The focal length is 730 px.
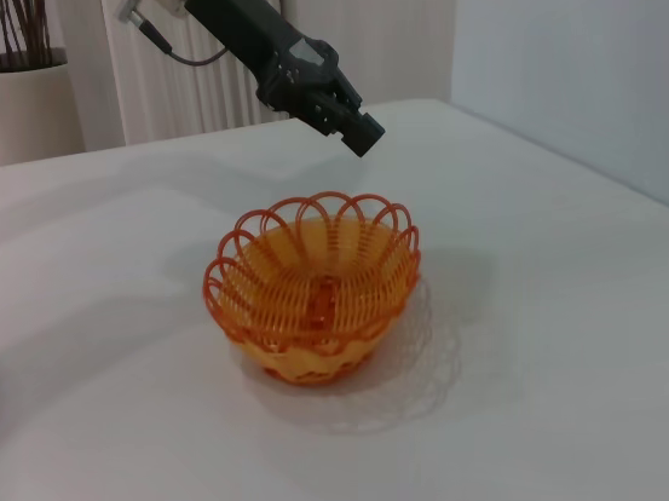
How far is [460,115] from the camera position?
0.81 meters

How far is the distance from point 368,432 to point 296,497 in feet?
0.17

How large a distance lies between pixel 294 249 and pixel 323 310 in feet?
0.17

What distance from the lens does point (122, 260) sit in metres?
0.54

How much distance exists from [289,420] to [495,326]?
0.469 feet

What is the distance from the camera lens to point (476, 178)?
0.65 m

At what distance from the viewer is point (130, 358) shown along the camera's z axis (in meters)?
0.43

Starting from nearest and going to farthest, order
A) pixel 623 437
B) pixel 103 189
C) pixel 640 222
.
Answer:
pixel 623 437, pixel 640 222, pixel 103 189

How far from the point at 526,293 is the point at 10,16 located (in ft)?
5.76

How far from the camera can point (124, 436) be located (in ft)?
1.21

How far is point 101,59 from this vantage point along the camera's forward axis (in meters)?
1.51

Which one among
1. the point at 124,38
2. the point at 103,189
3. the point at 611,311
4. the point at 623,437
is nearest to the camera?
the point at 623,437

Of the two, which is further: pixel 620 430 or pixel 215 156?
pixel 215 156

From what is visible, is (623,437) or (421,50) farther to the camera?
(421,50)

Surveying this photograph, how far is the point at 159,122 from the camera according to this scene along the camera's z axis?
5.046 feet

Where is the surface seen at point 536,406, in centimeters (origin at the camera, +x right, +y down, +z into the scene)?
(10.2, 7.9, 37.4)

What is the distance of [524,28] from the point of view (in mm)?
698

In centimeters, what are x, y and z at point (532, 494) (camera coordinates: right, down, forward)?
(8.6, 10.6, 32.3)

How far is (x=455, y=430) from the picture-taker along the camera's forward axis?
360 millimetres

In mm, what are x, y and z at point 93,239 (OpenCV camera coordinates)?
(-188, -9, 573)

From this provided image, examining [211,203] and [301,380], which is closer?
[301,380]

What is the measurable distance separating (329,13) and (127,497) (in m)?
1.13

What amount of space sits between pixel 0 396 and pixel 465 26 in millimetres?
600
